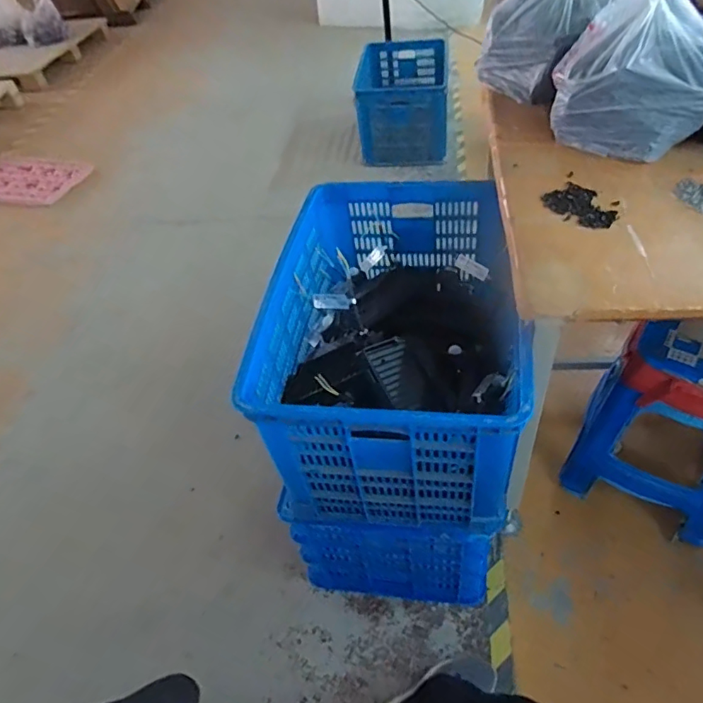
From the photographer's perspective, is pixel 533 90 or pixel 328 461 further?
pixel 533 90

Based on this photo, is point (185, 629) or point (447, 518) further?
point (185, 629)

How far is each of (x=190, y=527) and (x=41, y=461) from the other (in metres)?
0.53

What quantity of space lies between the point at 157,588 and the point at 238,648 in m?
0.29

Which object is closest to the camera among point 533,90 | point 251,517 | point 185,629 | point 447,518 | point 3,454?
point 447,518

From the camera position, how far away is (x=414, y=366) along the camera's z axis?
2.833ft

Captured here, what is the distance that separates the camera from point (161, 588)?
1364 millimetres

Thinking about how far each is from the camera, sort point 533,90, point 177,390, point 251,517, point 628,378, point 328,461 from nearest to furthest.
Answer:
point 328,461, point 628,378, point 533,90, point 251,517, point 177,390

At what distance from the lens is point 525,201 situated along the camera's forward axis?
35.07 inches

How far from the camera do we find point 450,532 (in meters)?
0.95

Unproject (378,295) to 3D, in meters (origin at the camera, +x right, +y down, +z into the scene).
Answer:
(0.061, -0.115, 1.084)

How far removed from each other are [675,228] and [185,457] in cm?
134.8

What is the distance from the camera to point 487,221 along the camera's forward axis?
1105 mm

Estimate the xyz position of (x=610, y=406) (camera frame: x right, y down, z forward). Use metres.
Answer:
(0.565, 0.120, 1.085)

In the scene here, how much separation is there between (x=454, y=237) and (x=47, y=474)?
1334 mm

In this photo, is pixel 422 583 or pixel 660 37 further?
pixel 422 583

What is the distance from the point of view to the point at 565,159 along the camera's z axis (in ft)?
3.17

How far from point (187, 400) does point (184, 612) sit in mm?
786

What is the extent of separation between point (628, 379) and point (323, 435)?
0.66 metres

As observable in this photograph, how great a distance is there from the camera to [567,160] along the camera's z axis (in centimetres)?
96.3

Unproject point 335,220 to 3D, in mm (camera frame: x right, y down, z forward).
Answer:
(-29, -281, 1141)

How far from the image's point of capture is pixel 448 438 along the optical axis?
2.380 feet

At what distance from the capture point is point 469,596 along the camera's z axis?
1176mm
